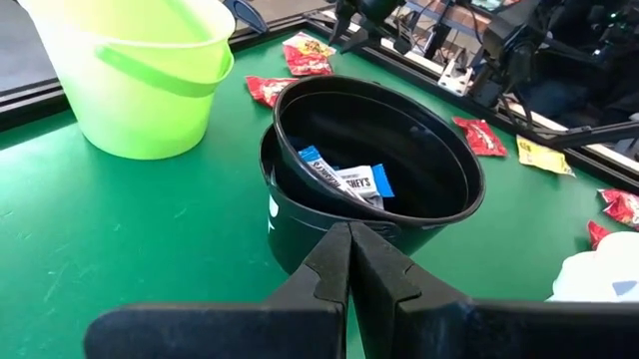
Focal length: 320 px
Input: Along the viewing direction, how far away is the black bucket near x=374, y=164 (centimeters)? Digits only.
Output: 29.5
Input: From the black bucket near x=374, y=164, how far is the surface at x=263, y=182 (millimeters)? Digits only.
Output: 108
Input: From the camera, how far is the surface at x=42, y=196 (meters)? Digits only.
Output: 0.237
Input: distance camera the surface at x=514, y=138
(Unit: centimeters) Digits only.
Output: 55.1
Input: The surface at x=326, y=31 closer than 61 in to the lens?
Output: yes
